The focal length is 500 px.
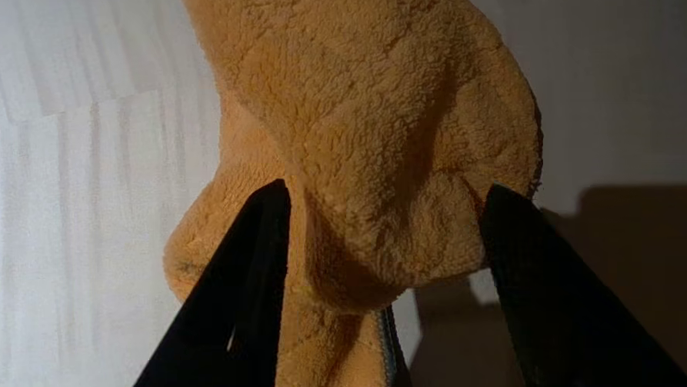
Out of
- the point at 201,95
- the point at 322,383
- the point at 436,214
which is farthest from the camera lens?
the point at 201,95

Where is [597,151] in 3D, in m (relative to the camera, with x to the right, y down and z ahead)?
(0.111, -0.018, 0.218)

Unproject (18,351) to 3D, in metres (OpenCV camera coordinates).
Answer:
(-0.173, 0.084, 0.259)

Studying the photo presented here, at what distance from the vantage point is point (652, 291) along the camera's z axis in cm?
21.2

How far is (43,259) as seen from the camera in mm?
261

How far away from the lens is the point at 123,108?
259mm

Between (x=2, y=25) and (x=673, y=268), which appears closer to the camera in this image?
(x=673, y=268)

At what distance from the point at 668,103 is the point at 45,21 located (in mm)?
309

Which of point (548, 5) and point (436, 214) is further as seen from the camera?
point (548, 5)

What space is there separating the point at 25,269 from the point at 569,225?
0.898ft

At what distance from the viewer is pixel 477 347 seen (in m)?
0.22

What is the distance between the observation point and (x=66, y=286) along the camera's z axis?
0.26 m

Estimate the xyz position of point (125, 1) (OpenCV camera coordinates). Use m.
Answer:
(-0.113, -0.099, 0.263)

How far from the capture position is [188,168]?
0.822ft

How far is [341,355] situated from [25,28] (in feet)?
0.79

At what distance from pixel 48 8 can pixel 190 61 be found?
8.8cm

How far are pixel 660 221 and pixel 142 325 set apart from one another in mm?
248

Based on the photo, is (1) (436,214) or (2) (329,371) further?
(2) (329,371)

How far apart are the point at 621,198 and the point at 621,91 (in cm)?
4.6

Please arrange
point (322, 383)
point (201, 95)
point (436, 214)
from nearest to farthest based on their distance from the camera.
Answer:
point (436, 214) < point (322, 383) < point (201, 95)

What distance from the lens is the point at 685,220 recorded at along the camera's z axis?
21.1 cm

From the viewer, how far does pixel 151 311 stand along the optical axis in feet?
0.82

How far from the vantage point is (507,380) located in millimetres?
219
